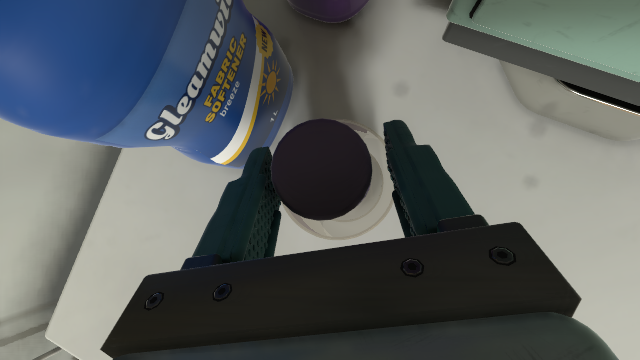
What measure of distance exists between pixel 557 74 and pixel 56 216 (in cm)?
43.3

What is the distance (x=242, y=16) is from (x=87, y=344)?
1.125ft

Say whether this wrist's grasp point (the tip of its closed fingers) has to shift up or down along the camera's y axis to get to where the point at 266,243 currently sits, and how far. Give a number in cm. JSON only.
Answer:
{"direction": "down", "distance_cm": 4.0}

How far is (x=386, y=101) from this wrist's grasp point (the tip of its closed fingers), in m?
0.12

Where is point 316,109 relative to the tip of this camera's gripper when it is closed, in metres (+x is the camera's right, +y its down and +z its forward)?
(-0.008, -0.052, 0.103)

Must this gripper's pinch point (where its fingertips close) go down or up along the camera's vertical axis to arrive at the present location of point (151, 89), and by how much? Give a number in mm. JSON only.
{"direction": "up", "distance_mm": 23}

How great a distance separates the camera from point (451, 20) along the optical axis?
162 millimetres

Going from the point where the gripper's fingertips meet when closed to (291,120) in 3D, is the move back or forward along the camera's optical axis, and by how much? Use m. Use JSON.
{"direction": "forward", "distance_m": 0.106}

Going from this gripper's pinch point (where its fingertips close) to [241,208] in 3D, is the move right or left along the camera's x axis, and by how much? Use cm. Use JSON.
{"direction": "left", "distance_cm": 3.6}

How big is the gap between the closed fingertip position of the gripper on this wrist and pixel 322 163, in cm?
4.1

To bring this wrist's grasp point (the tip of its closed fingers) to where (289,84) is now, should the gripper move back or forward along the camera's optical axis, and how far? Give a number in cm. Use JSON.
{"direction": "forward", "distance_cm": 8.8}

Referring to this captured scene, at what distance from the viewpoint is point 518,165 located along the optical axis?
22.9cm

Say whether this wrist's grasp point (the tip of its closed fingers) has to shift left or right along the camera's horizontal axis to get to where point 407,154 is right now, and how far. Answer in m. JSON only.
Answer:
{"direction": "right", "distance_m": 0.029}

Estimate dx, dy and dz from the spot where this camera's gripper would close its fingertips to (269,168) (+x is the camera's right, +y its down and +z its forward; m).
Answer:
(-0.031, 0.007, -0.011)

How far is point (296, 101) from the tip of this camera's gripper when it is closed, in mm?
125

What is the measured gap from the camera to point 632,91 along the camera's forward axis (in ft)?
0.53

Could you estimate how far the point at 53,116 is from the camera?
3.64 inches

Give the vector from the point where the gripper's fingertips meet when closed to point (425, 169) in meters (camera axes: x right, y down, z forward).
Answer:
(0.033, 0.009, -0.052)

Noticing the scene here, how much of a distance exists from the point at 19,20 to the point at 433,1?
27.1 centimetres

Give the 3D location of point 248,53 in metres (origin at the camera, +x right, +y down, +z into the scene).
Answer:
(-0.043, -0.076, 0.168)
